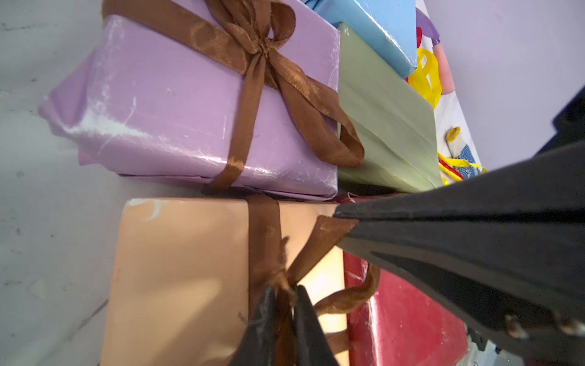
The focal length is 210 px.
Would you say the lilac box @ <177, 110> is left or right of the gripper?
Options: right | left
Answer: left
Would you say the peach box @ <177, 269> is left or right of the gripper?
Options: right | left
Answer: left
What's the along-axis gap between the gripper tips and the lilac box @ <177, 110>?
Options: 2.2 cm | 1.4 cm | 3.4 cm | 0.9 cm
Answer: 3.4 cm
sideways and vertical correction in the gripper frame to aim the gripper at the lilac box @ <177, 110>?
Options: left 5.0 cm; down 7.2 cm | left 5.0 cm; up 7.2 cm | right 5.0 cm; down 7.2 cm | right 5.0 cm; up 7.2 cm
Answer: left 5.0 cm; up 7.2 cm
